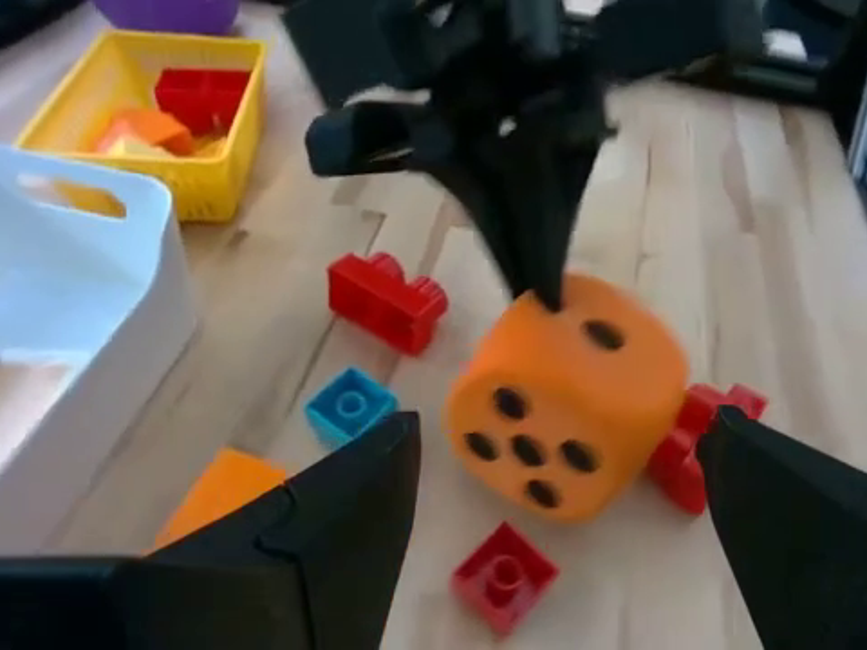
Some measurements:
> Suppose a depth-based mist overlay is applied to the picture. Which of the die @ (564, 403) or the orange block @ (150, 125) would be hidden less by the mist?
The die
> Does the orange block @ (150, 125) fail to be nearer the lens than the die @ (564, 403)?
Yes
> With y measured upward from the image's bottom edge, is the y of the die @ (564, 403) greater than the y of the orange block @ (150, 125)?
No
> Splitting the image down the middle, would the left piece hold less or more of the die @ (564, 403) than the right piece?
Less
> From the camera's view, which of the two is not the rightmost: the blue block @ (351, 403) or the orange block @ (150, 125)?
The orange block
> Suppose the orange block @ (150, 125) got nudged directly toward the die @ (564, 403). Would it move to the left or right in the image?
Right
